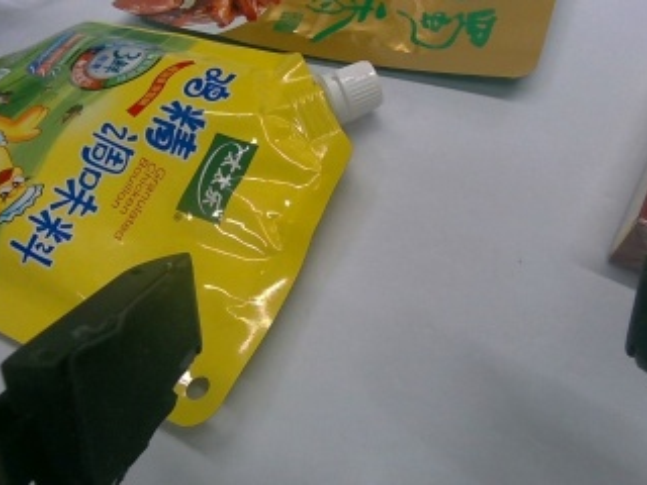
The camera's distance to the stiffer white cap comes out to 7 in.
